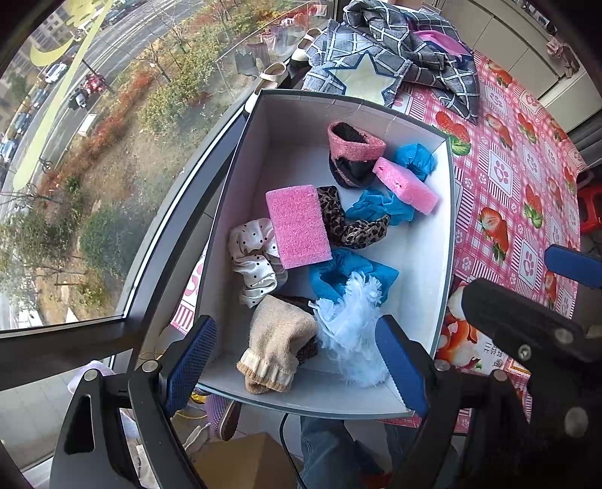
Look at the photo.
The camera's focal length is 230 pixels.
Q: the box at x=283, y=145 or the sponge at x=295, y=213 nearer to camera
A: the sponge
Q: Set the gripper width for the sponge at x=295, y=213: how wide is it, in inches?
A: 1.8in
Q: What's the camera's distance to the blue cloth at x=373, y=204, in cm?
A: 23.4cm
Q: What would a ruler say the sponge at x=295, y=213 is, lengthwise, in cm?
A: 7.4cm
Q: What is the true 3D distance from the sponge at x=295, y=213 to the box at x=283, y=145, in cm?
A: 12.8cm
